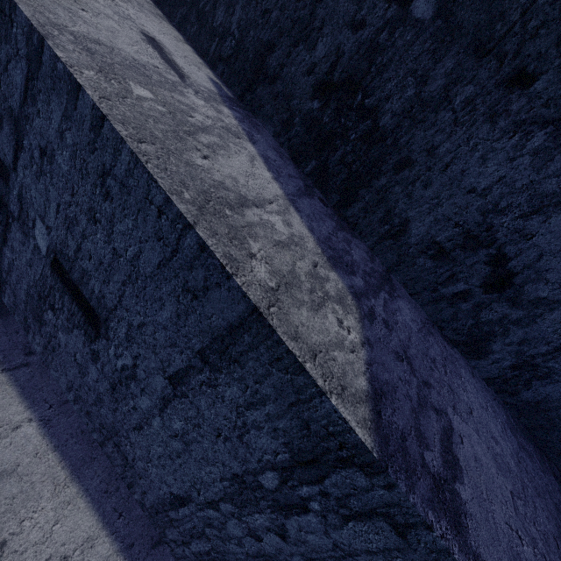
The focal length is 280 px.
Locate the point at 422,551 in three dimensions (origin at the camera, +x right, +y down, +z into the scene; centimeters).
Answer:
(77, 148, 153)

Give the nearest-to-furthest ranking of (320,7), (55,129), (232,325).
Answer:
(232,325)
(55,129)
(320,7)

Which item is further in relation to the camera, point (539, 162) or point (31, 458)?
point (31, 458)

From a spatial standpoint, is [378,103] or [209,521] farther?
[378,103]

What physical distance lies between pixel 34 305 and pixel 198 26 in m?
4.23

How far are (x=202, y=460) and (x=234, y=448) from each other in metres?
0.49

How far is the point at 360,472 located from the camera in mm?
1579

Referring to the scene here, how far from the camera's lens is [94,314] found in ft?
8.48

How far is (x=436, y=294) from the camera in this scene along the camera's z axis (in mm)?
3385

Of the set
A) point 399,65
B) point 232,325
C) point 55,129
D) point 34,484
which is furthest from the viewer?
point 34,484

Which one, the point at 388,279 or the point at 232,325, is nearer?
the point at 232,325

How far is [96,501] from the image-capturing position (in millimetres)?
3766

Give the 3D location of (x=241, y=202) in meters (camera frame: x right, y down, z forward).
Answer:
(-0.31, -0.61, 2.21)

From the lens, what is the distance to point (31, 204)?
258 centimetres

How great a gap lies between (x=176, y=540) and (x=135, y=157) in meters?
3.93

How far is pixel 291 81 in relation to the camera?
3.49 metres

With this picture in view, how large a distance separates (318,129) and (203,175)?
207 cm

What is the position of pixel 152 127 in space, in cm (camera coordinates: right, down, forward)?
(-93, -112, 204)

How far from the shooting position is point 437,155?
9.78 feet

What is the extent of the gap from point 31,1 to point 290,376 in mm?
3183

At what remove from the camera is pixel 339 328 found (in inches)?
80.1

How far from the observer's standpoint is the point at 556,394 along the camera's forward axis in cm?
307

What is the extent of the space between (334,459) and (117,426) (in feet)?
8.38
